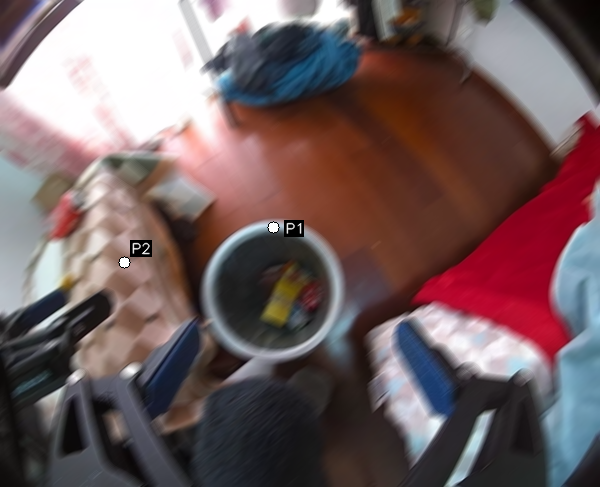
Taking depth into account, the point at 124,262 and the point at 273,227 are 11.1 in apart.
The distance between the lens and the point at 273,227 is 16.7 in.
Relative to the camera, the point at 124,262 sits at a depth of 12.3 in.
